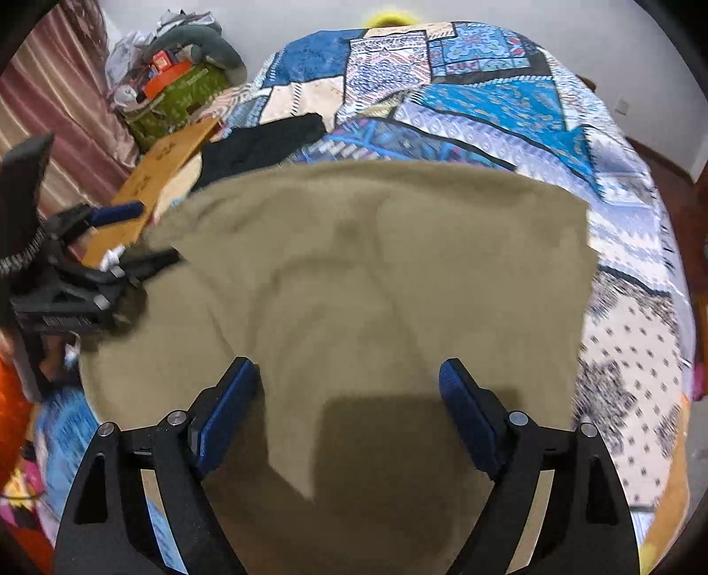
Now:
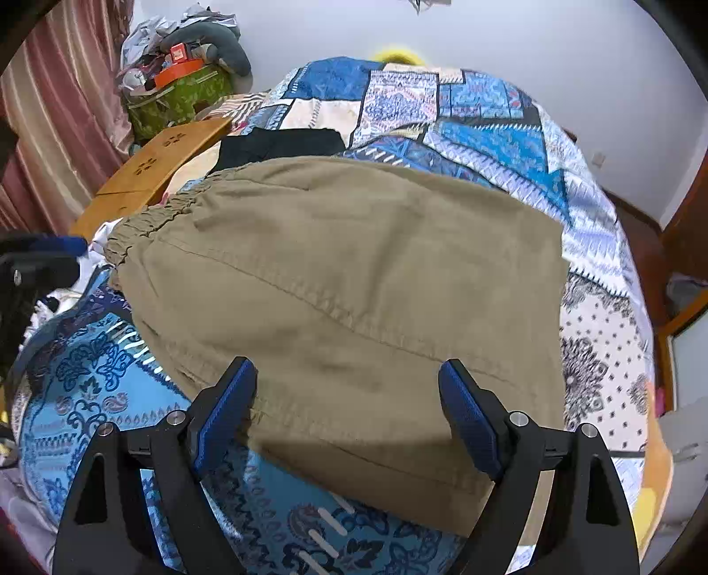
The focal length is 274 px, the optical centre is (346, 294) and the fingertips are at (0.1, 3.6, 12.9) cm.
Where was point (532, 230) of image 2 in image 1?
[547, 217]
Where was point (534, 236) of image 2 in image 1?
[549, 224]
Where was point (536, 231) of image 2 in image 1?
[551, 218]
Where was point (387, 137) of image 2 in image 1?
[350, 120]
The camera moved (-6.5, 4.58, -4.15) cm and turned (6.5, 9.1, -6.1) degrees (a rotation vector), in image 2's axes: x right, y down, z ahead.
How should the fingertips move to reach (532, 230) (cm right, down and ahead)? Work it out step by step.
Same point in image 1: (547, 217)
Lens distortion: too large to triangulate
Depth by eye ≈ 23.8 cm
Right of the camera ≈ 19.9 cm
Down from the camera ≈ -6.8 cm
From the fingertips = (right, down, depth) - fingertips = (19.9, -6.8, 23.8) - (0.1, 3.6, 12.9) = (19.8, -10.4, 10.9) cm
Between the fingers? no
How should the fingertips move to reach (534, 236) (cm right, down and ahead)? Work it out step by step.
Same point in image 1: (549, 224)
Lens distortion: too large to triangulate
Depth by eye ≈ 23.6 cm
Right of the camera ≈ 19.9 cm
Down from the camera ≈ -6.1 cm
From the fingertips = (right, down, depth) - fingertips = (19.9, -6.1, 23.6) - (0.1, 3.6, 12.9) = (19.8, -9.7, 10.7) cm
Between the fingers? no
